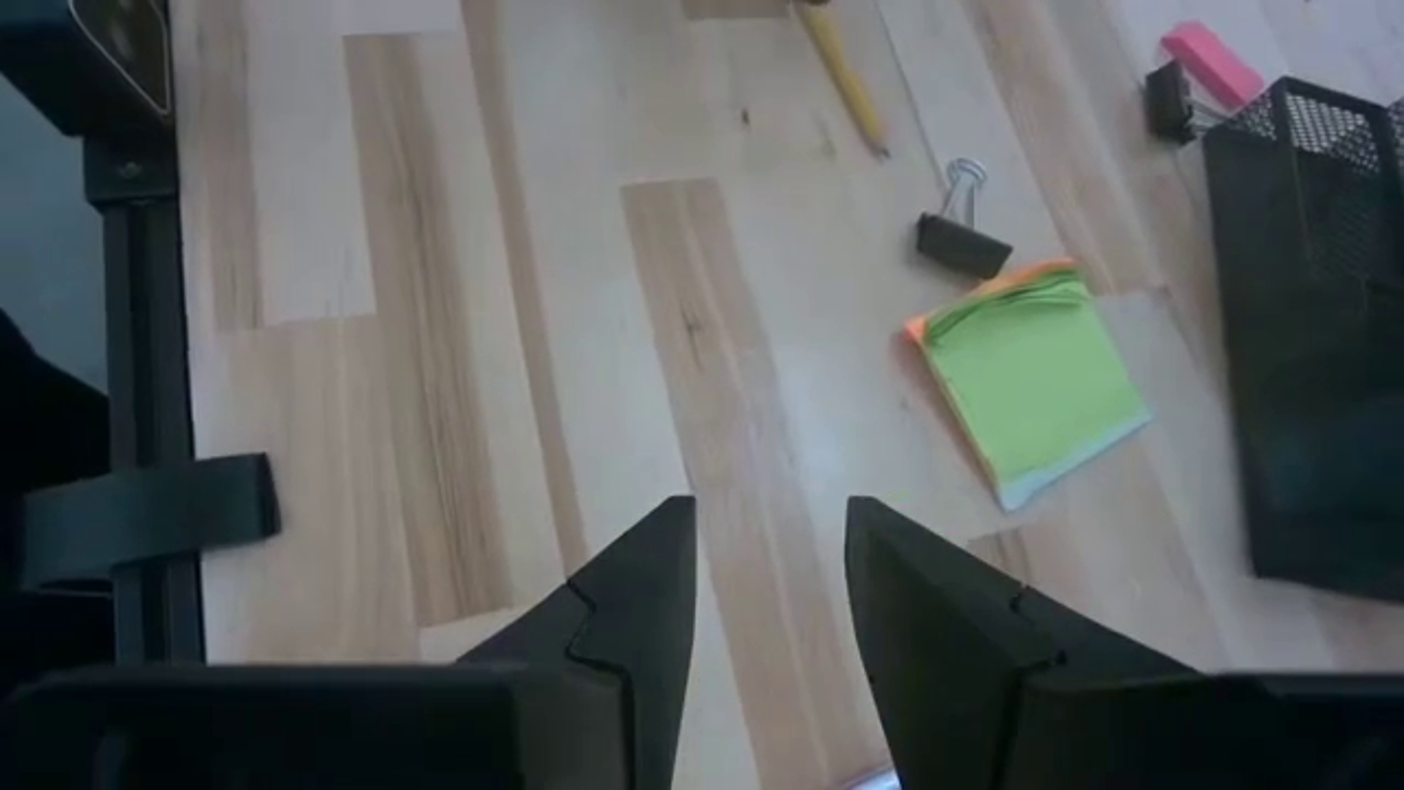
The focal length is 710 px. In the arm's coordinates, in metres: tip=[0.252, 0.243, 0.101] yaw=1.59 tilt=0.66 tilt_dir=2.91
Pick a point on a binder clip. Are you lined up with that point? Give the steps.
Binder clip: pixel (961, 238)
Going straight down, the gripper lands at: (663, 559)
Error right in the image: about 0.110 m
Error up in the image: about 0.121 m
Image right, in the arm's axes = (cos(yaw), sin(yaw)) = (cos(1.59), sin(1.59)) = (-0.019, 1.000)
Image up, in the arm's axes = (-sin(yaw), cos(yaw)) = (-1.000, -0.019)
Move = error right * image right + error up * image up = 0.110 * (-0.019, 1.000) + 0.121 * (-1.000, -0.019) = (-0.123, 0.108) m
Target = tip + move = (0.252, 0.243) + (-0.123, 0.108) = (0.129, 0.351) m
Distance to move = sqrt((-0.123)^2 + 0.108^2) = 0.164 m
Lined up (within 0.02 m)? 0.164 >= 0.02, so no
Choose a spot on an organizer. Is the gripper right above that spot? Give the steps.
Organizer: pixel (1328, 330)
Going straight down, the gripper lands at: (663, 559)
Error right in the image: about 0.236 m
Error up in the image: about 0.082 m
Image right, in the arm's axes = (cos(yaw), sin(yaw)) = (cos(1.59), sin(1.59)) = (-0.019, 1.000)
Image up, in the arm's axes = (-sin(yaw), cos(yaw)) = (-1.000, -0.019)
Move = error right * image right + error up * image up = 0.236 * (-0.019, 1.000) + 0.082 * (-1.000, -0.019) = (-0.086, 0.234) m
Target = tip + move = (0.252, 0.243) + (-0.086, 0.234) = (0.166, 0.477) m
Distance to move = sqrt((-0.086)^2 + 0.234^2) = 0.249 m
Lined up (within 0.02 m)? 0.249 >= 0.02, so no
